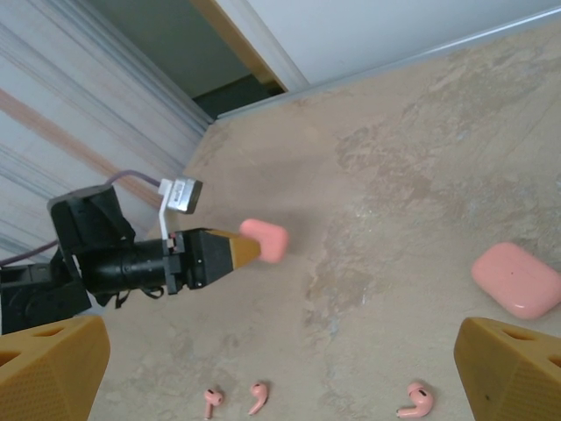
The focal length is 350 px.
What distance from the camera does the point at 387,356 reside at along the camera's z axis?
31.2cm

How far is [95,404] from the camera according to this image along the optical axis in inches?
21.68

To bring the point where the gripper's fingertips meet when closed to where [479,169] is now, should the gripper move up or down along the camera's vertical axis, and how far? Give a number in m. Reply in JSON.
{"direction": "up", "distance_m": 0.074}

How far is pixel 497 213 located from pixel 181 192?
0.319 metres

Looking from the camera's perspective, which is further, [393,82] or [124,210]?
[124,210]

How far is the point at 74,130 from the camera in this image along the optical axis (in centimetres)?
73.2

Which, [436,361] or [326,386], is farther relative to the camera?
[326,386]

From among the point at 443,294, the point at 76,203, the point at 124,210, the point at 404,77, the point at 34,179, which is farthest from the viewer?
the point at 124,210

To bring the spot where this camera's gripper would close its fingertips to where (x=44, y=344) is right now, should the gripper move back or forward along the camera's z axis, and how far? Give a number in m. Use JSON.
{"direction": "back", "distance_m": 0.019}

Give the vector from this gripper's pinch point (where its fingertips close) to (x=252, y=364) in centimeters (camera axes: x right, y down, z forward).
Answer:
(-3.2, 14.8, 30.8)

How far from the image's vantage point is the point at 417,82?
0.484 meters

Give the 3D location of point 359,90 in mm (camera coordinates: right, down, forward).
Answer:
(132, -191, 560)

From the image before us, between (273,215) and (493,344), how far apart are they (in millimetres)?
452

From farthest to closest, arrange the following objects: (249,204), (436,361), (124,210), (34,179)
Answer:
(124,210), (34,179), (249,204), (436,361)

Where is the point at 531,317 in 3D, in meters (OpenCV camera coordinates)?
(0.186, 0.080, 0.252)

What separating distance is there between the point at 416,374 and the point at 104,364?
0.892 ft

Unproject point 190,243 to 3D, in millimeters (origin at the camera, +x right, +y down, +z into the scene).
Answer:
(-97, 39, 381)

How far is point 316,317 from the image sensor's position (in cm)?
38.2

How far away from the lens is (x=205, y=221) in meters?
0.644

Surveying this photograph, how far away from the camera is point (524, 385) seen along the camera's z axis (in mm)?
70

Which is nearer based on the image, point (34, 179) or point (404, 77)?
point (404, 77)

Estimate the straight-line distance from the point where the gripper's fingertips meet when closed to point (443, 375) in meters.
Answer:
0.247

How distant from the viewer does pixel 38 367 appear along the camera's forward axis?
0.070 meters

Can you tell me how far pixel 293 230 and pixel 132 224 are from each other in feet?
1.631

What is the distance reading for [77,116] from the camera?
28.91 inches

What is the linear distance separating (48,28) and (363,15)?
2.040ft

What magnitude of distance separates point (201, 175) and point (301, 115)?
0.869 feet
